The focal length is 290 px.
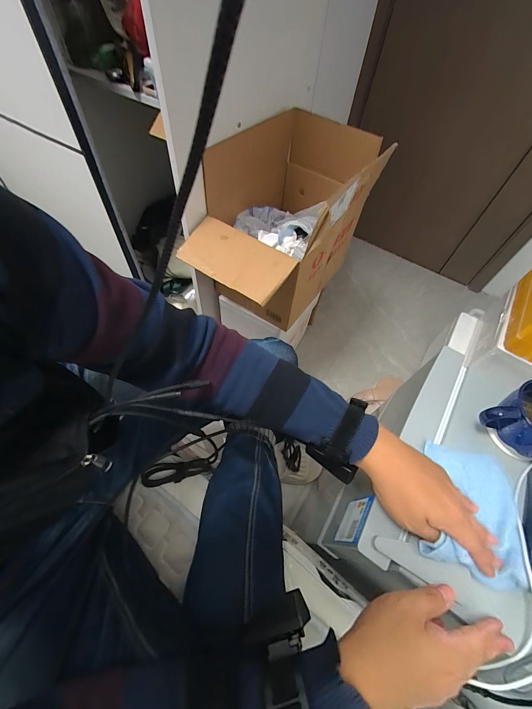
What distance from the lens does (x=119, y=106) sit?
2.264ft

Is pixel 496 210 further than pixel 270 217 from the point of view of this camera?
Yes

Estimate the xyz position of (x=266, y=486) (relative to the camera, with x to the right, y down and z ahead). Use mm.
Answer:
(0, 232, 504)

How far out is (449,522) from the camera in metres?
0.301

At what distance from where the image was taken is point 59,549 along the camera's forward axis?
1.213 ft

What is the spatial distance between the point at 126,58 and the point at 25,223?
2.446 ft

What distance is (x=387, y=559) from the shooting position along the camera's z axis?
339 millimetres

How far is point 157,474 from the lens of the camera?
531 millimetres

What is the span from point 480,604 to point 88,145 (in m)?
1.055

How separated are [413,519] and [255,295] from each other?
42.4cm

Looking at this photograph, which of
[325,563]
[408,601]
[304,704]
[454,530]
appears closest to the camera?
[304,704]

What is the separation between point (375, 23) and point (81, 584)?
2026mm

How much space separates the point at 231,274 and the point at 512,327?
79.6cm

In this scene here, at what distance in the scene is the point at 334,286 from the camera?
4.839ft

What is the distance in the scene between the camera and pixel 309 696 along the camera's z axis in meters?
0.232

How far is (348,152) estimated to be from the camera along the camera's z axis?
0.759 meters

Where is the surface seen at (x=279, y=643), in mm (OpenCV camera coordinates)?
(13, 282, 280)

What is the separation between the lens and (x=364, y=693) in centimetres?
23.9

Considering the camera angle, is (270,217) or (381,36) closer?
(270,217)

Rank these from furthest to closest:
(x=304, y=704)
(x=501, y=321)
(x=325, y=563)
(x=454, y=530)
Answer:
(x=501, y=321), (x=325, y=563), (x=454, y=530), (x=304, y=704)

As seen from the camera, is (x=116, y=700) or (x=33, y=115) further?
(x=33, y=115)

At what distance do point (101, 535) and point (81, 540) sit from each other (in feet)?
0.078

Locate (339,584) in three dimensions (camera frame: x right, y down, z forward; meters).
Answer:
(0.119, 0.371, 0.461)
